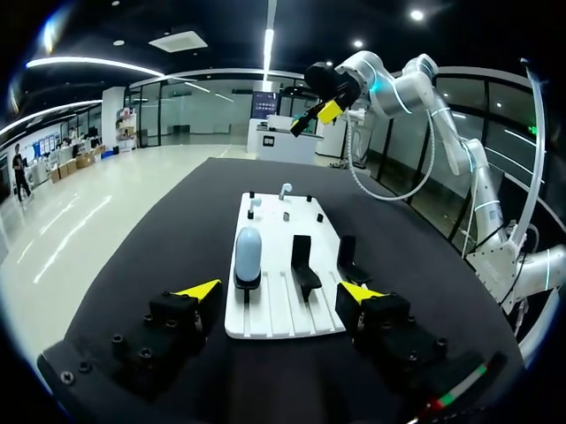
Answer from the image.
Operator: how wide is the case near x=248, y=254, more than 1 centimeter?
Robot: Yep
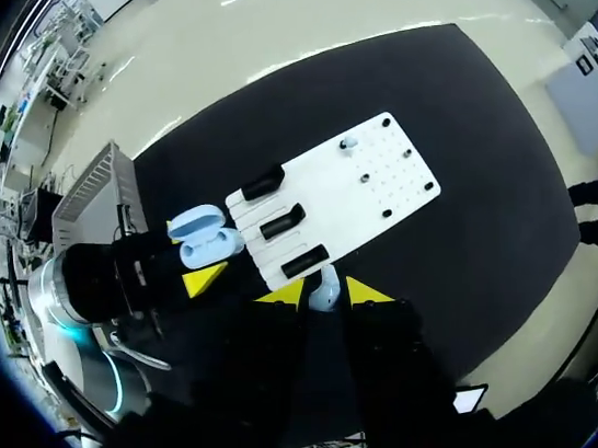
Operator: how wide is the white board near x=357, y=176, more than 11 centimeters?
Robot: Yep
